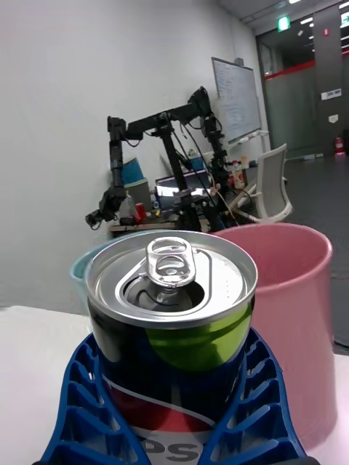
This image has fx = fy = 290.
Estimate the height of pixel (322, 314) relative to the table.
17.3 centimeters
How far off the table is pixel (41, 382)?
0.0 centimeters
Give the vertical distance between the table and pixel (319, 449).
0.0 centimeters
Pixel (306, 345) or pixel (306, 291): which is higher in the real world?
Pixel (306, 291)
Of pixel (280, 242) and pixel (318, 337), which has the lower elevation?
Pixel (318, 337)
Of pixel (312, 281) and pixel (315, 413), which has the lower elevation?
Pixel (315, 413)
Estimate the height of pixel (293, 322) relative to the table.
18.0 centimeters
